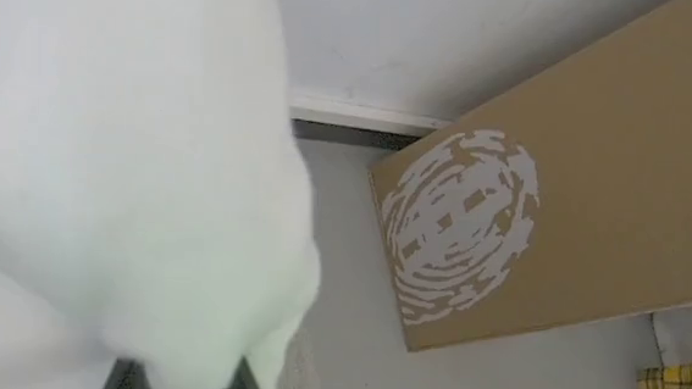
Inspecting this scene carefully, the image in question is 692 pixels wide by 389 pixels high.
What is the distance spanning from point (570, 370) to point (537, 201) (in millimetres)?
382

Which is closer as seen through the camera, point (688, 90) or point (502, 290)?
point (688, 90)

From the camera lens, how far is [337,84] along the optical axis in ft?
2.301

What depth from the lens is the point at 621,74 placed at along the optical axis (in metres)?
0.619

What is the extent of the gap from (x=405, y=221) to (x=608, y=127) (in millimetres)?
227

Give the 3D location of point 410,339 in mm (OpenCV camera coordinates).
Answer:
(74, 171, 739)

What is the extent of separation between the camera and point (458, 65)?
0.739m

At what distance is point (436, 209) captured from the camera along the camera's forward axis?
73.2cm

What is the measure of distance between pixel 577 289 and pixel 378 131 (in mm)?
295

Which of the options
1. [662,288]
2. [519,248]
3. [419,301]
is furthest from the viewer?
[419,301]

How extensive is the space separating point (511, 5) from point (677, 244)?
0.262 meters

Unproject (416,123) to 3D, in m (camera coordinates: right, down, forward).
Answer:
(0.081, -0.085, 0.815)

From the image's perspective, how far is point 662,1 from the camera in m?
0.728

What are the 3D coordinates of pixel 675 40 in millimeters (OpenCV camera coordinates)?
(261, -122, 593)

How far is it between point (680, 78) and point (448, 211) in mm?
234

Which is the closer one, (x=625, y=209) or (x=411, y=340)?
(x=625, y=209)

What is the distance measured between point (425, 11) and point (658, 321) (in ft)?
2.458

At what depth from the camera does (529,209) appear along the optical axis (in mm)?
662

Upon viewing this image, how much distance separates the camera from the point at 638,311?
0.589 meters

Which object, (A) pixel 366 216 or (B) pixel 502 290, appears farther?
(A) pixel 366 216

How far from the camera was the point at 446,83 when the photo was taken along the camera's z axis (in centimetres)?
77.0

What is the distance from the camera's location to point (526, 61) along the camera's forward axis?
2.543 ft

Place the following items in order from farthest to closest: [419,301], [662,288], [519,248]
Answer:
[419,301] → [519,248] → [662,288]
